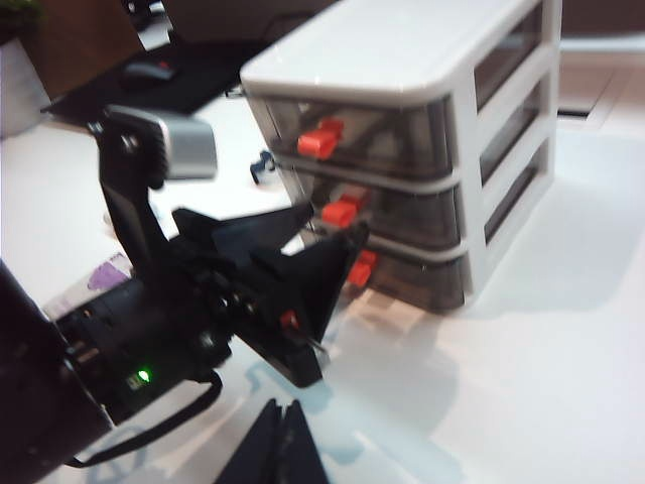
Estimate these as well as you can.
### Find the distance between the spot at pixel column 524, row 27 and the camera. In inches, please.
10.9

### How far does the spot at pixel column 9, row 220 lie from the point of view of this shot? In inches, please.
22.9

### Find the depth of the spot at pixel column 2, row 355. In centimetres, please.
16.1

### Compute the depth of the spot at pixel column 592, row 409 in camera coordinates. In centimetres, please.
23.2

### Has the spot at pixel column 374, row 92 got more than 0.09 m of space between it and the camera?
yes

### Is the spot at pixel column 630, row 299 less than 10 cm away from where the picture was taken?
no

